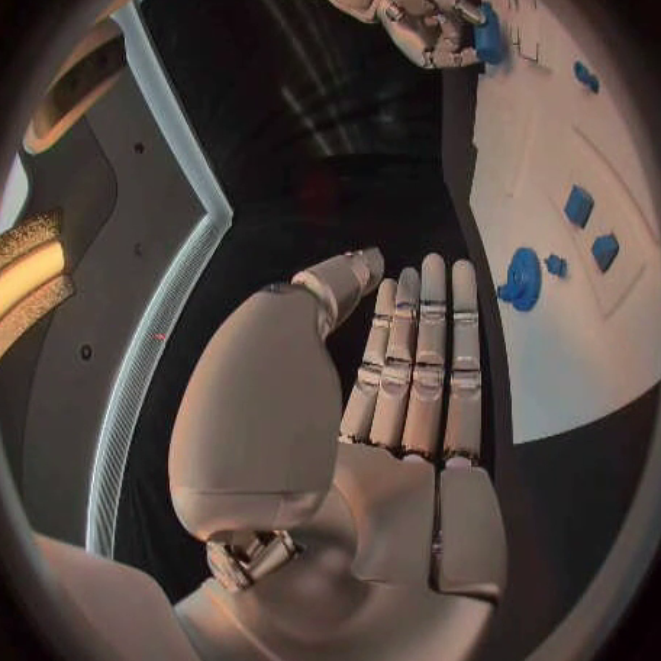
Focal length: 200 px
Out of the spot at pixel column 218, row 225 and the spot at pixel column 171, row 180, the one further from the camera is the spot at pixel column 218, row 225.
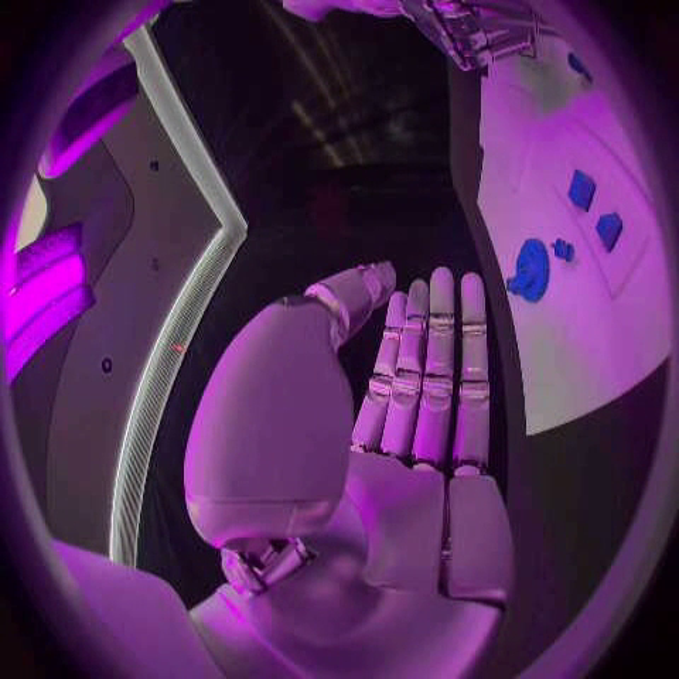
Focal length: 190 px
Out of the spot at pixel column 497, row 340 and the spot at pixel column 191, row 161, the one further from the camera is the spot at pixel column 191, row 161.
